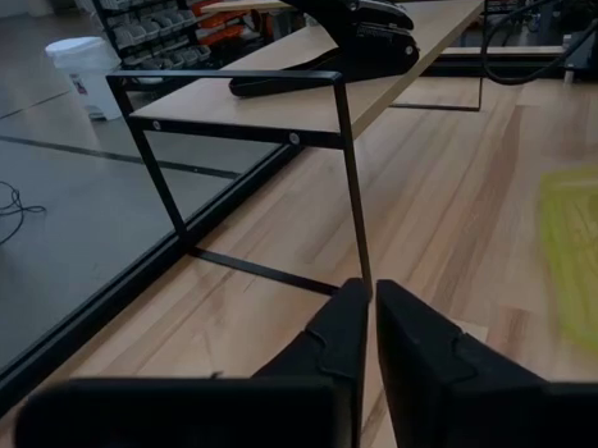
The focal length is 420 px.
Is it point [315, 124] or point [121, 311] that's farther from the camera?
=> Point [121, 311]
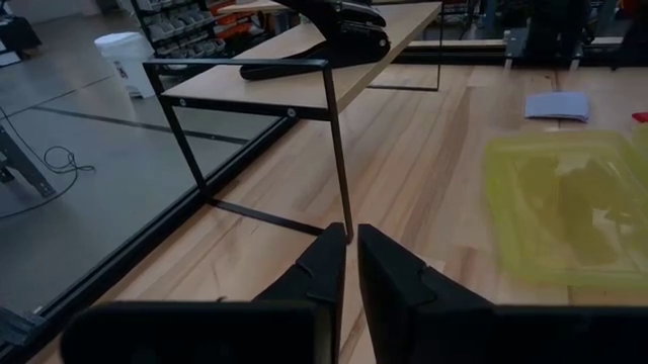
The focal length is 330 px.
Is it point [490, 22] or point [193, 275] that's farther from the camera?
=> Point [490, 22]
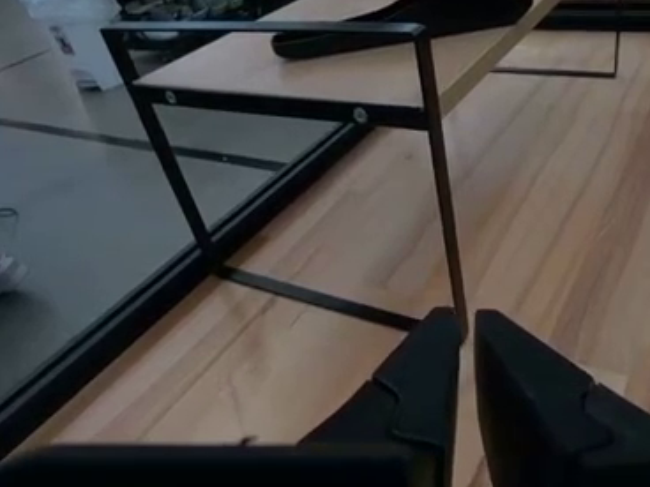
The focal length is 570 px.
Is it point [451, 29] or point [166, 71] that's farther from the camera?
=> Point [166, 71]
